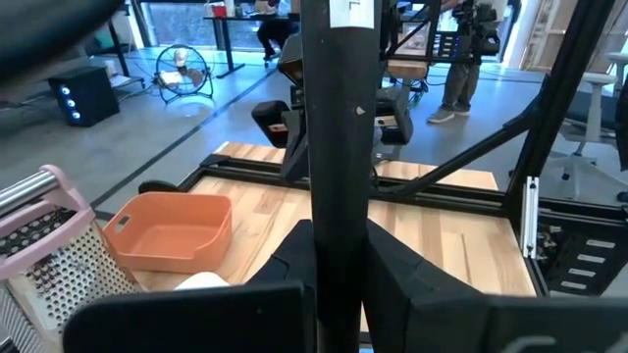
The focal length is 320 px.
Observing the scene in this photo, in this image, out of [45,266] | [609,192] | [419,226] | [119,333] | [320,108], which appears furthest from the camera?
[609,192]

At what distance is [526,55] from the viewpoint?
406.9cm

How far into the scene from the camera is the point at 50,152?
8.988 feet

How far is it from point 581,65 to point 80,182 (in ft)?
9.385

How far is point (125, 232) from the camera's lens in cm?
58.5

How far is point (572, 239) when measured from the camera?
2.126 feet

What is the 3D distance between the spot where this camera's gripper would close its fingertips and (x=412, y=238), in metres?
0.553

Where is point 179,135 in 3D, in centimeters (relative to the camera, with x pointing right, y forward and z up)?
(-129.2, 298.9, 41.2)

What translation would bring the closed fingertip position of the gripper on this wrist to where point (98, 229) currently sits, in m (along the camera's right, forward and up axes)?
(-0.290, 0.295, -0.046)

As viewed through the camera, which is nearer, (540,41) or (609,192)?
(609,192)

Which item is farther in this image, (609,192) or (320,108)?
(609,192)

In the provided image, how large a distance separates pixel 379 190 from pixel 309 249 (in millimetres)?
665

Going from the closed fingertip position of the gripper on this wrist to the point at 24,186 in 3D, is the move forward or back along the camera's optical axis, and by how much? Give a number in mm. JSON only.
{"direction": "forward", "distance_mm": 234}

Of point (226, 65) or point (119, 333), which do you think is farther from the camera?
point (226, 65)

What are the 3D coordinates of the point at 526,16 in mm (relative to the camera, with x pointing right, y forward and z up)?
(2597, 3877, 2017)

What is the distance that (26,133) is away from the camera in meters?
3.060

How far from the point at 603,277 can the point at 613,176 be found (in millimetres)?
2134

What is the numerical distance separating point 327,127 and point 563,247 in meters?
0.798

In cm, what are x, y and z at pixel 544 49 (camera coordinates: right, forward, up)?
(288.1, 396.9, 164.3)

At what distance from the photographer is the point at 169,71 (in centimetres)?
374.6

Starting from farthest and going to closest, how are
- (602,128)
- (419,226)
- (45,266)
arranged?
(602,128), (419,226), (45,266)

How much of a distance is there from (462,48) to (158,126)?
2.803 m

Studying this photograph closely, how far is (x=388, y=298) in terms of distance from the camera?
0.069m

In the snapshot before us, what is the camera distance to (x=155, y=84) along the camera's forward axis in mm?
4027

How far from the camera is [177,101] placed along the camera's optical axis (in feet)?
12.221

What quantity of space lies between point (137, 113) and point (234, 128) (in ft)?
4.058

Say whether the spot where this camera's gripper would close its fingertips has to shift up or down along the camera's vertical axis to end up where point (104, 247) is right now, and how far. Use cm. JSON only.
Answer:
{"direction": "down", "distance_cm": 7.0}
